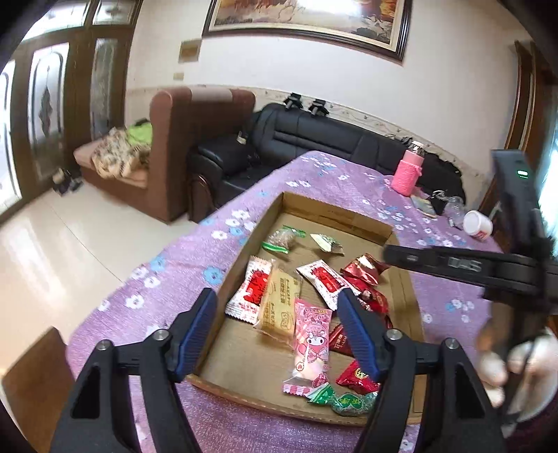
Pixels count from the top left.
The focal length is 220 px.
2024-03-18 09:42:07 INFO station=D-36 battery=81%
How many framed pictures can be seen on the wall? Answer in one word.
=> One
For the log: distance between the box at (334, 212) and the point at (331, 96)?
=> About 163cm
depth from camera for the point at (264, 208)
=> About 35cm
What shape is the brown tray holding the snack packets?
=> The tray is a rectangle with rounded corners.
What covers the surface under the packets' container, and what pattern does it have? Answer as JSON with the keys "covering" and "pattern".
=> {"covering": "purple tablecloth", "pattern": "floral"}
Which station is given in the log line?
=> The station in the log line is D-36.
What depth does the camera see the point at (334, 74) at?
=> About 137cm
